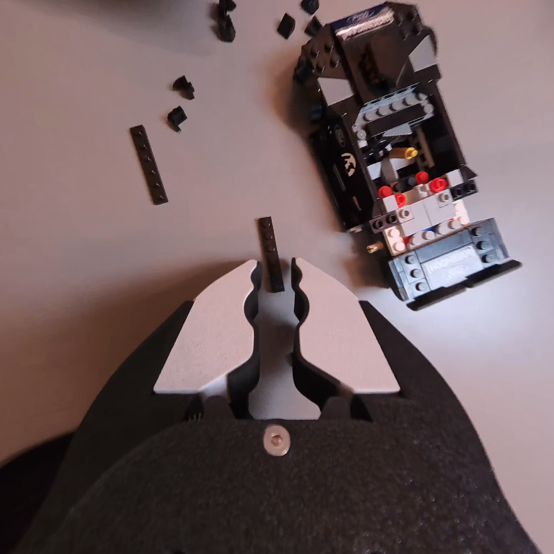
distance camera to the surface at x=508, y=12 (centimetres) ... 15.3
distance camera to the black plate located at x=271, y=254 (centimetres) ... 14.8
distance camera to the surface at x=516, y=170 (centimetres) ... 15.5
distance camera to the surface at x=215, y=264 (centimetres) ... 14.9
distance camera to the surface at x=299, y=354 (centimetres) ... 7.3
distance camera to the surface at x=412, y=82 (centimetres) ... 12.1
